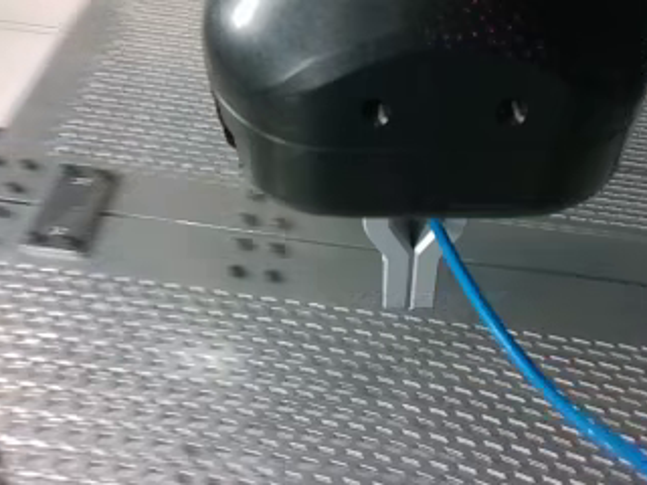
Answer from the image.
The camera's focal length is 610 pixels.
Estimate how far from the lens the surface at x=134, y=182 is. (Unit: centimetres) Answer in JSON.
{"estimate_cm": 58.9}

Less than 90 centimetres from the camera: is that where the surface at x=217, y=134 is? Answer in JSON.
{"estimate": true}

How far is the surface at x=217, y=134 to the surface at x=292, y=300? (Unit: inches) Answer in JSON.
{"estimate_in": 8.6}

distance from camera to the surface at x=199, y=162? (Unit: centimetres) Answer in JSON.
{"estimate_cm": 61.0}

